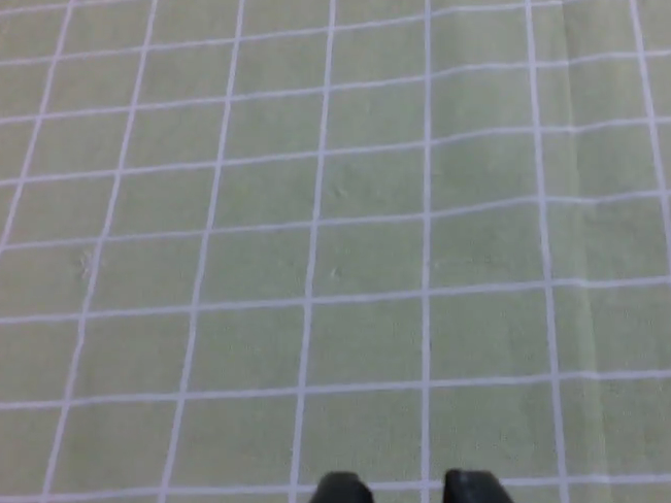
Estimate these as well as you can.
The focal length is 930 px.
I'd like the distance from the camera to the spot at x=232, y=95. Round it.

approximately 0.44 meters

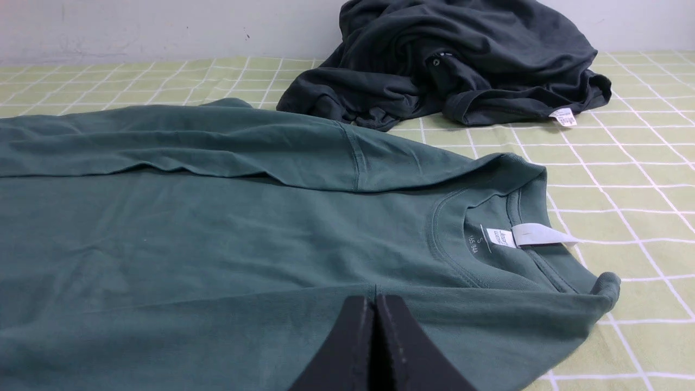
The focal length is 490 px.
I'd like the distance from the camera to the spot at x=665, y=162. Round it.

approximately 0.45 meters

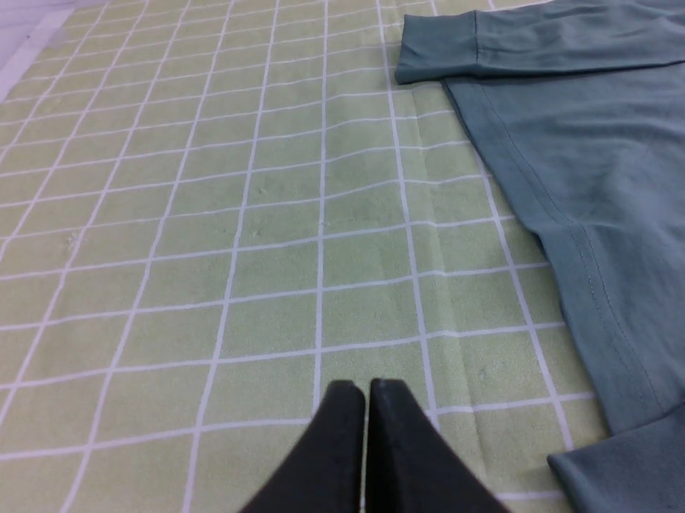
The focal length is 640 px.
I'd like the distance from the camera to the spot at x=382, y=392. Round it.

approximately 0.11 meters

